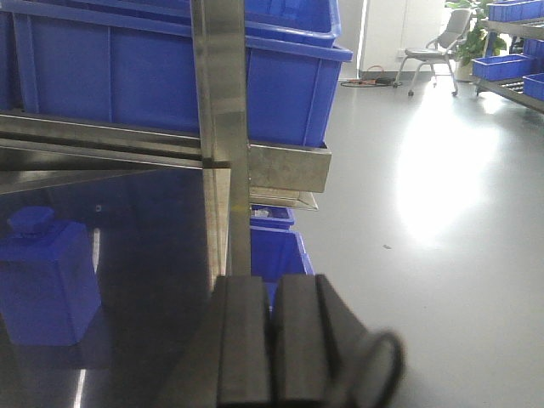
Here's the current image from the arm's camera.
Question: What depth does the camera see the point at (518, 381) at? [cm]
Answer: 117.9 centimeters.

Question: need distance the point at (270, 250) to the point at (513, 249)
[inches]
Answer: 45.3 inches.

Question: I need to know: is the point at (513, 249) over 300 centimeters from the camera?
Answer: No.

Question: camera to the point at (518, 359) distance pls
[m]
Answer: 1.252 meters.

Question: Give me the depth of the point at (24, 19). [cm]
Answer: 54.7 centimeters.

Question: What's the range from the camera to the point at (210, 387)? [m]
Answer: 0.078 meters.

